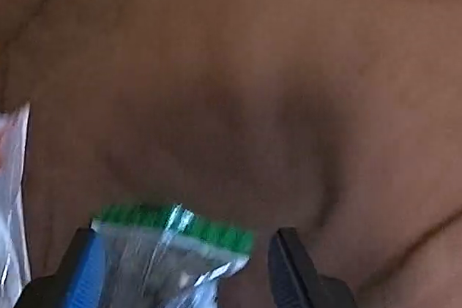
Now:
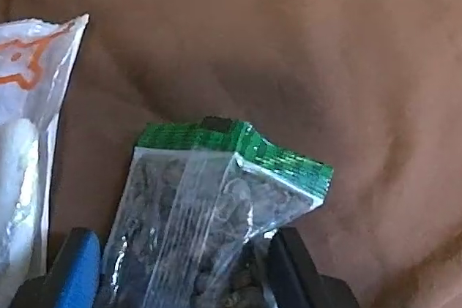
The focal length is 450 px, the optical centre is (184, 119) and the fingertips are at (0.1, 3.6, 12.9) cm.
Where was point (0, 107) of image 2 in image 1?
out of view
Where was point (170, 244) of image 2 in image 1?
[117, 302]
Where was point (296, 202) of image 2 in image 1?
[219, 267]
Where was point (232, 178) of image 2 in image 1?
[162, 253]
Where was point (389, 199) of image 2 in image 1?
[321, 240]
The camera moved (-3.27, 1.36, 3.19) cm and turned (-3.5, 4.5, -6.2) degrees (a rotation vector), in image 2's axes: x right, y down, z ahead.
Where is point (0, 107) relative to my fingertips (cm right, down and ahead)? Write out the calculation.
Same point in image 1: out of view, so can't triangulate
Depth by eye ≈ 13.7 cm
Right of the camera ≈ -6.0 cm
Down from the camera ≈ -0.4 cm
From the fingertips = (right, down, depth) - fingertips = (-6.0, -0.4, 13.7) - (0.1, 3.6, 12.9) = (-6.1, -4.0, 0.8) cm
Would the fingertips close on that exact spot? no
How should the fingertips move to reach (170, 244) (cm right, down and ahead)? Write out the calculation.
Same point in image 1: (117, 302)
Lens distortion: large, but it mostly cancels out here
Corrected for the turn = (117, 302) rotated by (3.5, -4.5, 6.2) degrees = (64, 263)
Parallax in x = 64 - 170 = -106 px
Pixels from centre = 64 - 184 = -120 px
Depth = (focal length × move right - pixels from centre × move ahead) / parallax = (450 × (-3.27) - (-120) × 3.19) / (-106) = (-1471.5 - (-382.8)) / (-106) = -1088.7 / (-106) = 10.3 cm
Right of the camera = (x - centre x) × depth / focal length = (170 - 184) × 10.3 / 450 = -0.3 cm
Down from the camera = (y - centre y) × depth / focal length = (244 - 119) × 10.3 / 450 = 2.9 cm
From the fingertips = (right, down, depth) - fingertips = (-0.3, 2.9, 10.3) - (0.1, 3.6, 12.9) = (-0.4, -0.7, -2.6) cm
Would the fingertips close on that exact spot? maybe
